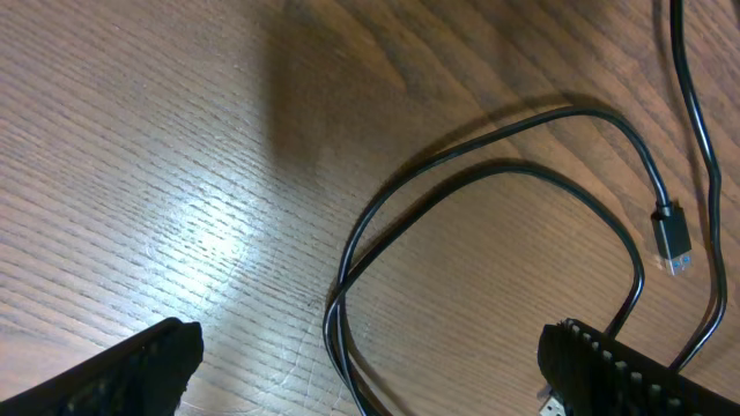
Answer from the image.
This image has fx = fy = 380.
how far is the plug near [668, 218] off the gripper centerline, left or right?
Best guess: 16.1 cm right.
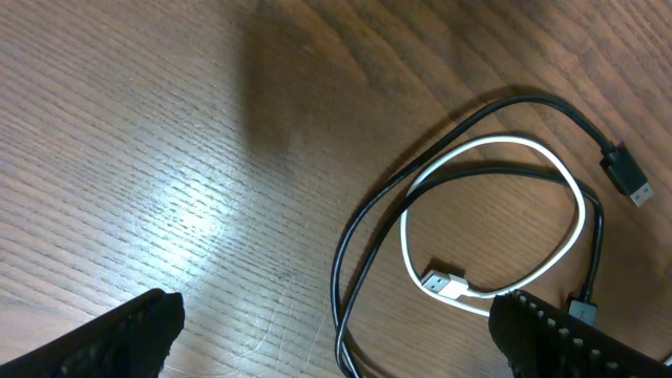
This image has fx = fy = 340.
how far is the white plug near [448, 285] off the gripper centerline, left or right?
Best guess: 6.6 cm right.
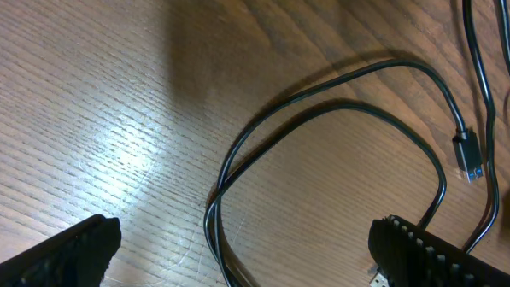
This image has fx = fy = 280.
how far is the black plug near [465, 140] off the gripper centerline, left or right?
Best guess: 16.1 cm right.
